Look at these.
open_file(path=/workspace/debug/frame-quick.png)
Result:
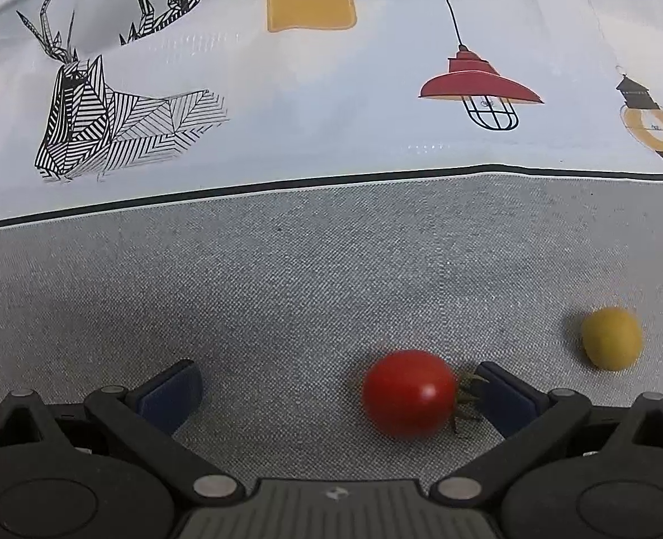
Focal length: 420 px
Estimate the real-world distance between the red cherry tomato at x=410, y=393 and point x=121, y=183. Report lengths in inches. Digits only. 6.8
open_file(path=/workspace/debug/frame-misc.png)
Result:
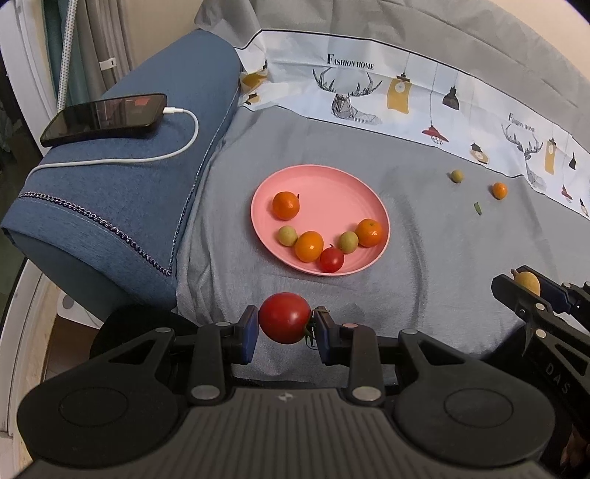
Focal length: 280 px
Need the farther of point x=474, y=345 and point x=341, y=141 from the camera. point x=341, y=141
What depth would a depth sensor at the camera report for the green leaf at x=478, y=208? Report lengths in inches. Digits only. 18.2
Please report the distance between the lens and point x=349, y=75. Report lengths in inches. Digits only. 23.4
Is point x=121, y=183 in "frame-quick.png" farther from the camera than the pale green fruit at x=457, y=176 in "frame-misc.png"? no
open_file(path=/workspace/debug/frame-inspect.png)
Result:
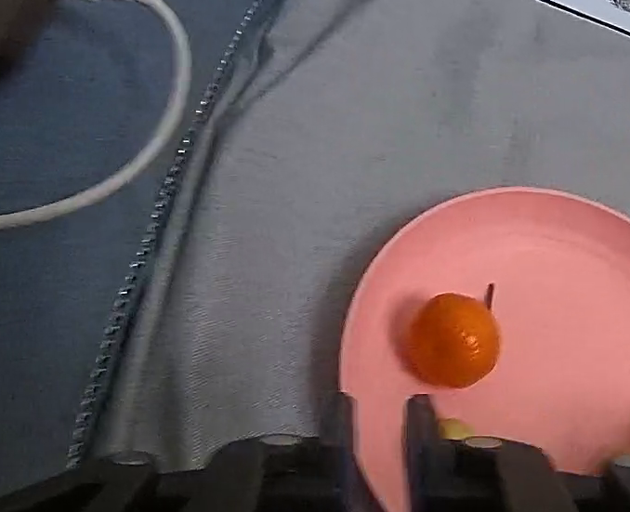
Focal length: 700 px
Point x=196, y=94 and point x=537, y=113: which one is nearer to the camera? point x=196, y=94
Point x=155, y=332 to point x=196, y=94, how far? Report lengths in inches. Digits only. 4.3
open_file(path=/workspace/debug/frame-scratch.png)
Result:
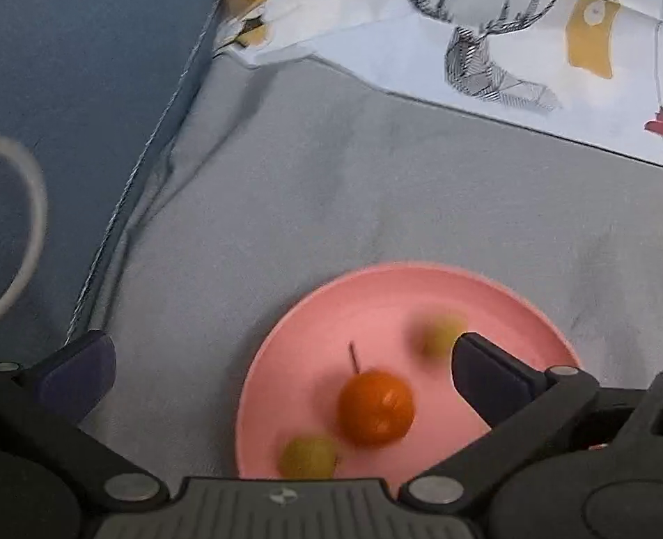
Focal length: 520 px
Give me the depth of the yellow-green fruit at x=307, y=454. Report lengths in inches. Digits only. 8.8
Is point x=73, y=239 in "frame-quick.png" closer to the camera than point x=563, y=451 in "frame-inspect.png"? yes
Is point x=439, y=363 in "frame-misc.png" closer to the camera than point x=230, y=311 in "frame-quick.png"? yes
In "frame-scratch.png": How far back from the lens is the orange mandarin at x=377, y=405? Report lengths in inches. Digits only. 9.3
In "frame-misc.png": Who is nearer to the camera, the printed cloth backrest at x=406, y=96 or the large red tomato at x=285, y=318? large red tomato
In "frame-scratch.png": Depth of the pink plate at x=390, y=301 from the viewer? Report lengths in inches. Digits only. 11.8
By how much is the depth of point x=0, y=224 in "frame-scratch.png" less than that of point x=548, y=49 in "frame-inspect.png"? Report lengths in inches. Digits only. 10.4
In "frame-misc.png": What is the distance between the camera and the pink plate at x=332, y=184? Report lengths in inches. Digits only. 17.2
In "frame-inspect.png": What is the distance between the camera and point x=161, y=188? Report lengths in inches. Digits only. 11.3
